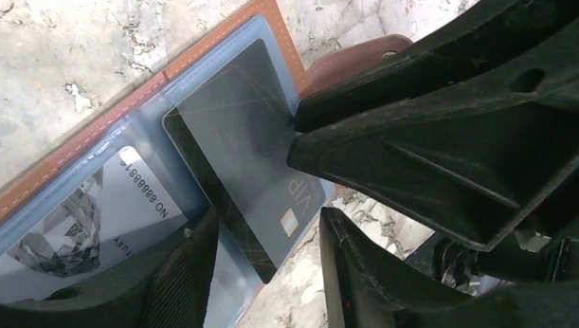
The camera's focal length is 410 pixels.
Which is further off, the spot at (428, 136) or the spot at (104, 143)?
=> spot at (428, 136)
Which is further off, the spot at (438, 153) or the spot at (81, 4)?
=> spot at (438, 153)
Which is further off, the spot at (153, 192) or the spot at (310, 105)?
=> spot at (310, 105)
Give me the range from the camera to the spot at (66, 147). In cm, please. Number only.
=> 11.4
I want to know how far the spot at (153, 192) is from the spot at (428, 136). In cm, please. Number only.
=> 9.2
